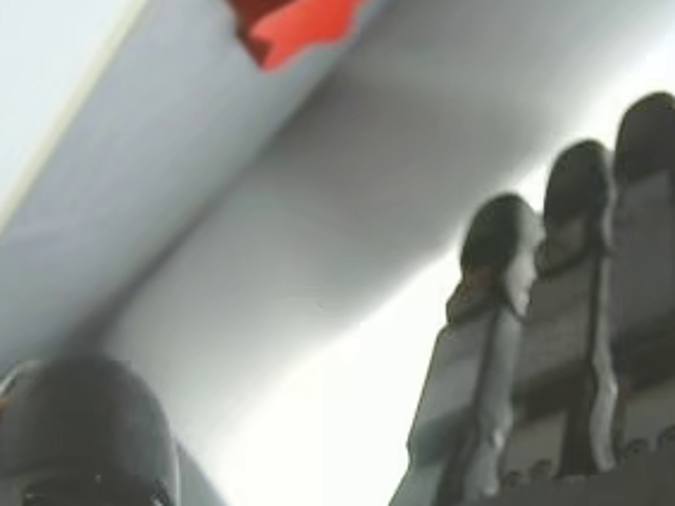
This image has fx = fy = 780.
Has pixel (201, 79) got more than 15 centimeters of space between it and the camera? Yes
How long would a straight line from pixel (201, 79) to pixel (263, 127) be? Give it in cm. 8.7
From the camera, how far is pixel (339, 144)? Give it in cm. 40.2
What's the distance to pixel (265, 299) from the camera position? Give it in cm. 44.9
